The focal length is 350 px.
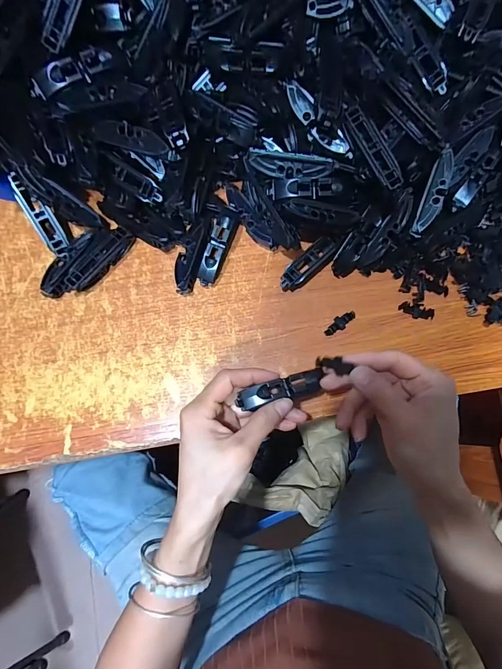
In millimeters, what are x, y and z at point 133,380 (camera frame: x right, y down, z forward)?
(-109, 47, 339)

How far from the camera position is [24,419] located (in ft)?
1.083

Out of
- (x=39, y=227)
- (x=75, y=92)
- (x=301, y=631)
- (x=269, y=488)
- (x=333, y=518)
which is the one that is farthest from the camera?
(x=269, y=488)

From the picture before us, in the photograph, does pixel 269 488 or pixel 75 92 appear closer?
pixel 75 92

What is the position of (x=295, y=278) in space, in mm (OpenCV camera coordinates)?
(45, -52, 346)

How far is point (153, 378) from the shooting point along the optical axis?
1.110 feet

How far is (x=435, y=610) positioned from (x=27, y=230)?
61.5cm

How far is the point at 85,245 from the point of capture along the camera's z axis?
36.0 cm

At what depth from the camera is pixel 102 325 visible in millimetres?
353

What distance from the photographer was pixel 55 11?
12.64 inches

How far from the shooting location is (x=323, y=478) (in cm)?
59.8

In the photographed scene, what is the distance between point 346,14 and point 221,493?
41.8 centimetres

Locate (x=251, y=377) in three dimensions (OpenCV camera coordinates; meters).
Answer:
(0.001, 0.035, 0.265)

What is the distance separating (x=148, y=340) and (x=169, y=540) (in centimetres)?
18.0

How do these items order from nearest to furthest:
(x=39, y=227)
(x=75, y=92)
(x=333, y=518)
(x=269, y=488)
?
(x=75, y=92) < (x=39, y=227) < (x=333, y=518) < (x=269, y=488)

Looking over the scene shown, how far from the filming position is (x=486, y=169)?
0.340 m

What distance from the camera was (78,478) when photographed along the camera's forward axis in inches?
20.00

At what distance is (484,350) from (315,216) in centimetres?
21.6

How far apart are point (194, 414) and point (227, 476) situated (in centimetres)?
5.0

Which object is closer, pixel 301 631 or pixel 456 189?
pixel 301 631

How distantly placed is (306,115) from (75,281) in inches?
10.04

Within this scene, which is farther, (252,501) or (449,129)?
(252,501)

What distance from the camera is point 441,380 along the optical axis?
23.6 centimetres
